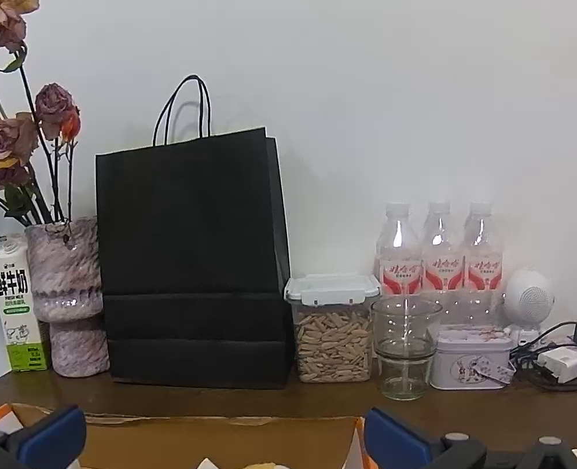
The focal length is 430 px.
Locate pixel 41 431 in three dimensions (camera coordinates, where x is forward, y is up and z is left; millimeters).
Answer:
(89, -49, 63)

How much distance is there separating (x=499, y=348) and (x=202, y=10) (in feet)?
2.149

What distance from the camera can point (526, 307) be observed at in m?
0.539

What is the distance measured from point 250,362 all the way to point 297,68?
429mm

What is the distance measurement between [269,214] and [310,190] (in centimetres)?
13.1

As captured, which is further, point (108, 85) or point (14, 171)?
point (108, 85)

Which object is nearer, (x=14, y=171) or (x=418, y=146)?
(x=14, y=171)

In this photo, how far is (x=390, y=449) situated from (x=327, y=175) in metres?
0.540

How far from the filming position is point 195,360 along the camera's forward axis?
0.543 m

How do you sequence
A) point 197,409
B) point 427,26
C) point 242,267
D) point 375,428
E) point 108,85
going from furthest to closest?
point 108,85, point 427,26, point 242,267, point 197,409, point 375,428

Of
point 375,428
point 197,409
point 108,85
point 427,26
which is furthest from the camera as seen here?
point 108,85

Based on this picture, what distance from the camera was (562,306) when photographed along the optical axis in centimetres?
59.3

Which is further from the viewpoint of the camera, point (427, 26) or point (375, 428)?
point (427, 26)

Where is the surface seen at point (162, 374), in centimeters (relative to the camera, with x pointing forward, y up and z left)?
(55.1, -19.1, 17.2)

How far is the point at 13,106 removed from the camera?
0.678 metres

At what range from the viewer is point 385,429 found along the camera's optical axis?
0.114 metres

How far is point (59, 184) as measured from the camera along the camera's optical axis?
60.5cm

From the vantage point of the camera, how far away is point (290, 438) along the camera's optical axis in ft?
1.015

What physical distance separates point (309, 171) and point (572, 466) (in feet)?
1.900

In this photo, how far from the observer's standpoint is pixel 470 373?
48.5 cm

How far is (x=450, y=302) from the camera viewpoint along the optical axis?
557mm

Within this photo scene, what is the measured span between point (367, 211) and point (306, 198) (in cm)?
9.1

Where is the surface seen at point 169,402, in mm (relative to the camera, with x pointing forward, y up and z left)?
(499, -211, 149)
